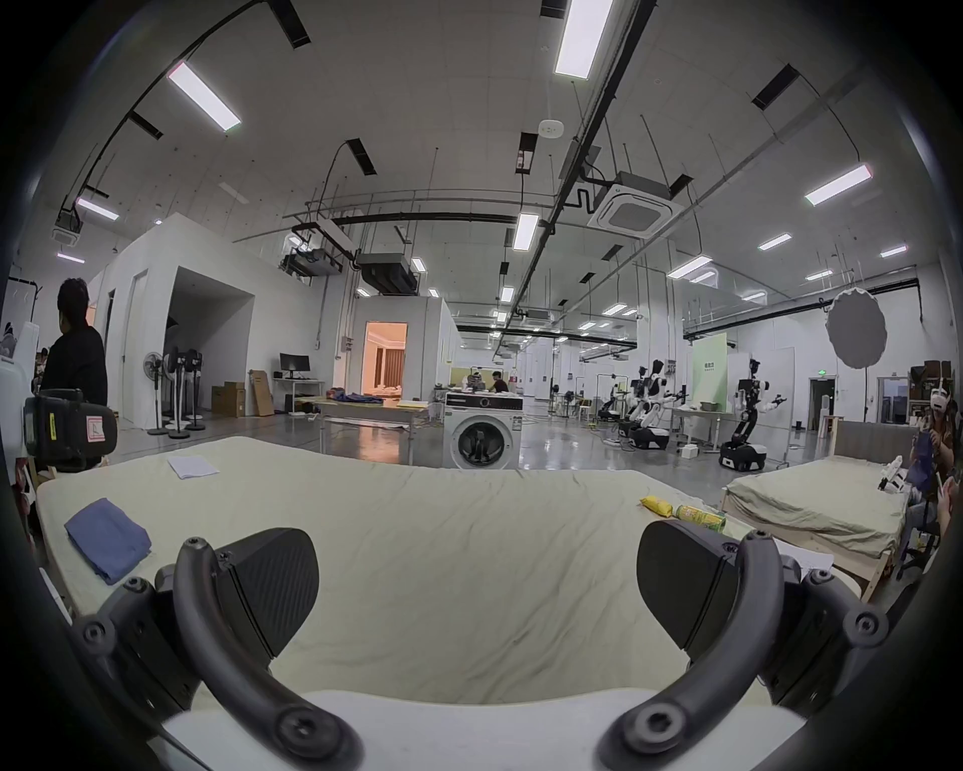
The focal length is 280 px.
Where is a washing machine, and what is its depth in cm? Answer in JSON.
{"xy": [483, 424], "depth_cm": 216.9}
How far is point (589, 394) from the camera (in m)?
8.09
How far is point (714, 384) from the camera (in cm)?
408.8
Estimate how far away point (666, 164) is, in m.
3.60
